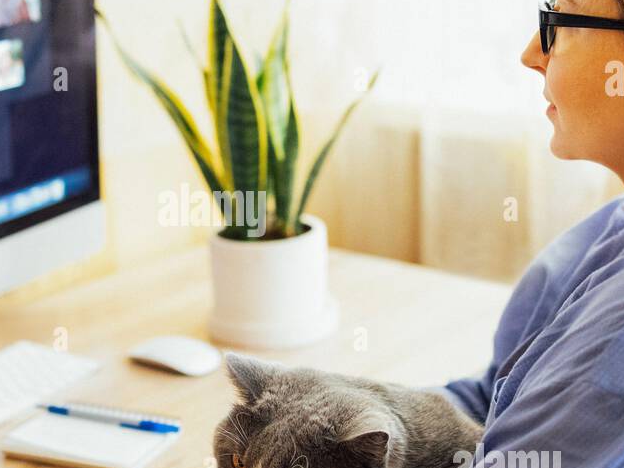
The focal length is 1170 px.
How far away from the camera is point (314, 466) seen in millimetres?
1052

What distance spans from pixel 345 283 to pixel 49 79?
0.60 m

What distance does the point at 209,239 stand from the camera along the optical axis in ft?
5.56

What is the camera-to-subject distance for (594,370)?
88 cm

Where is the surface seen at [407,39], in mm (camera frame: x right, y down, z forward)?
(175, -360, 2197)

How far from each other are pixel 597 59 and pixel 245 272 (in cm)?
71

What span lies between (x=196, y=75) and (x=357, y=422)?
118cm

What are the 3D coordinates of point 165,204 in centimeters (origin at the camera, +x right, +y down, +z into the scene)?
(-26, -5, 209)

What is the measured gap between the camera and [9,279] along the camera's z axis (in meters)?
1.58

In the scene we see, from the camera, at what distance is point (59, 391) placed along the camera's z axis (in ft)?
4.90

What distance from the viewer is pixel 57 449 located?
4.31 ft

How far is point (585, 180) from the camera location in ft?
6.70

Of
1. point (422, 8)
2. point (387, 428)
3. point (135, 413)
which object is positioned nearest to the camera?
point (387, 428)

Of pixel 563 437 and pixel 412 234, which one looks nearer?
pixel 563 437

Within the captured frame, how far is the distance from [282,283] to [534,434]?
0.78 metres

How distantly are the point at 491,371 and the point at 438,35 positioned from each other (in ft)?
3.16

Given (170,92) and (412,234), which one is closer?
(170,92)

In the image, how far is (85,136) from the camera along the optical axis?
1.67 m

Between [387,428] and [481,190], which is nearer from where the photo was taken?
[387,428]

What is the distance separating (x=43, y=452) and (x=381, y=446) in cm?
46

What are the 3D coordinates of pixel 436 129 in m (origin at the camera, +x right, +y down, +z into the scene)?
(0.23, -0.19, 2.20)

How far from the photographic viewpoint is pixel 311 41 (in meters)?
2.33

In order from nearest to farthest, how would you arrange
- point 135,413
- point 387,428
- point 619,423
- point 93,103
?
point 619,423
point 387,428
point 135,413
point 93,103
